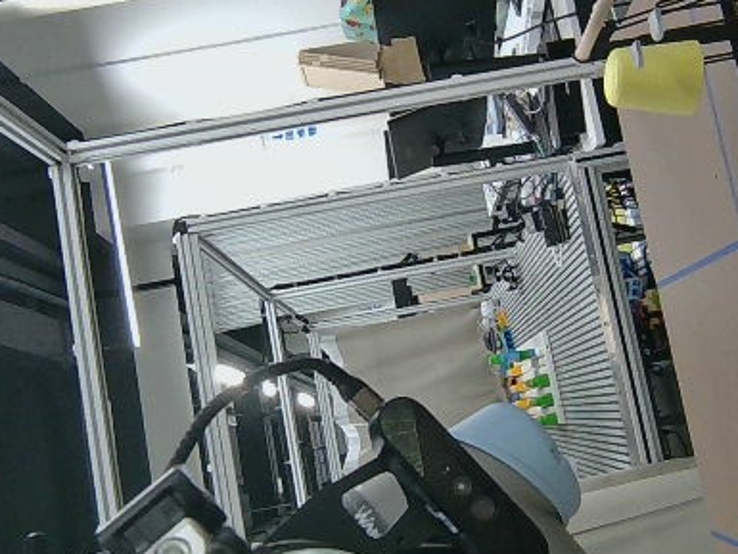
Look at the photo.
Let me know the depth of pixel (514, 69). about 152.3 cm
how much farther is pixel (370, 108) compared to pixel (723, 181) about 46.5 cm
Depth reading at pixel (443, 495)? about 37.4 cm
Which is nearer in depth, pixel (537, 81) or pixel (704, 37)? pixel (704, 37)
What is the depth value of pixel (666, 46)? about 85.4 cm
